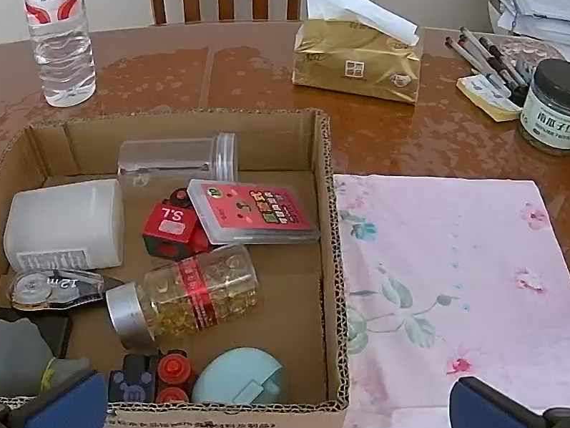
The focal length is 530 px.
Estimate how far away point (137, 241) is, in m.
0.397
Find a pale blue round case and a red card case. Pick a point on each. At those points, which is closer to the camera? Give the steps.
Pale blue round case: pixel (242, 376), depth: about 30.3 cm
Red card case: pixel (256, 211), depth: about 37.2 cm
Depths: 30.3 < 37.2
Closer to the camera: pale blue round case
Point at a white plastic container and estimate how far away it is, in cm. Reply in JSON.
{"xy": [66, 222], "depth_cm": 35.3}
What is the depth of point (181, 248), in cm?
36.6
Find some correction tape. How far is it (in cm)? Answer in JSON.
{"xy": [52, 290], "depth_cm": 34.4}
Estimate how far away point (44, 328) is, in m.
0.332
